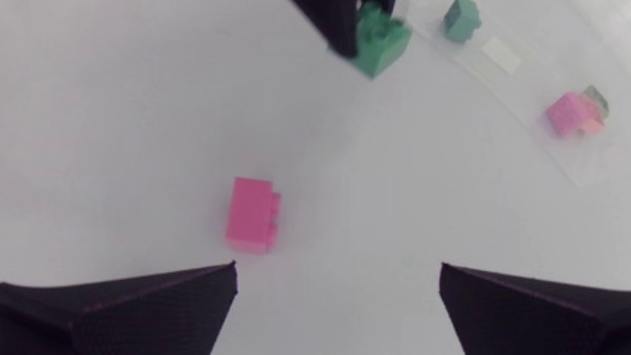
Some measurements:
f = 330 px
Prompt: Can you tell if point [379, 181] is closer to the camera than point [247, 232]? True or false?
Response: false

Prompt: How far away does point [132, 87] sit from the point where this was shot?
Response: roughly 20.5 cm

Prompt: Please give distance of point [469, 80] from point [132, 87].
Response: roughly 26.5 cm

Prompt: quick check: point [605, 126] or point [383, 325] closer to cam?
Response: point [383, 325]

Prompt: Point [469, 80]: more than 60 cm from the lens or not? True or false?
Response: false

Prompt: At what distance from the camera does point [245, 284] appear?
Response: roughly 16.9 cm

